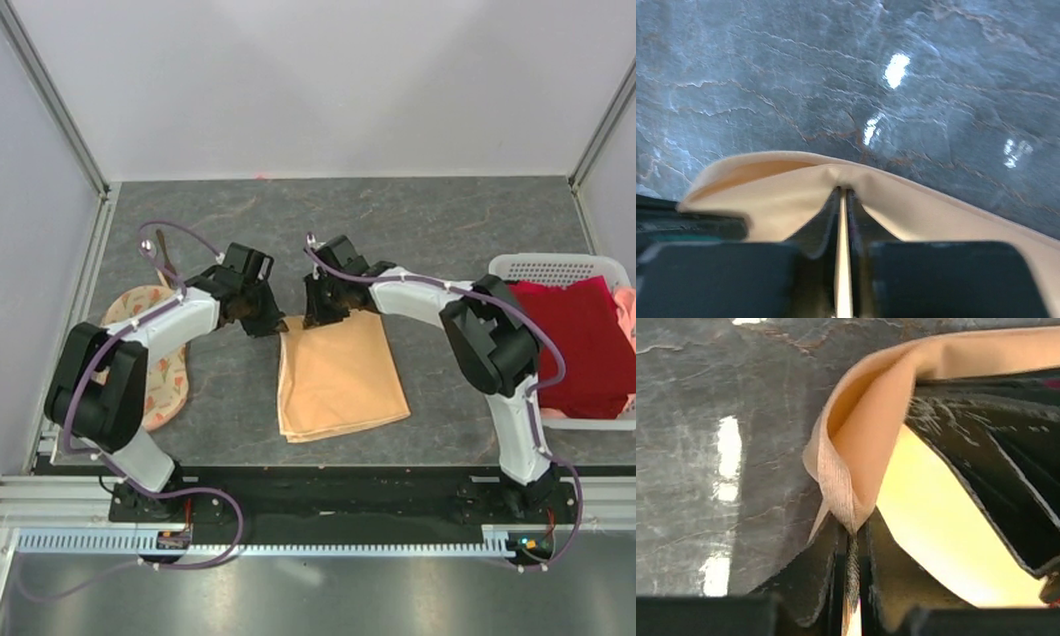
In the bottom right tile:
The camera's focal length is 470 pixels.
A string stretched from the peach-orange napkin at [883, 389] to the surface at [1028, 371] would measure 5.0 centimetres.
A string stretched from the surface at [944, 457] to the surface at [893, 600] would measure 10.2 centimetres.
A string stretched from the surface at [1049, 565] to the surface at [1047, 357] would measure 10.0 centimetres.
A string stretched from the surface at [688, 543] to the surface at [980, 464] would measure 11.5 centimetres.
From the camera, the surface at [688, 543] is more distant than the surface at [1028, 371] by 3.6 centimetres.
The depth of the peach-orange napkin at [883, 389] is 16.9 centimetres.
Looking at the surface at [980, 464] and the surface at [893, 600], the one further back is the surface at [980, 464].
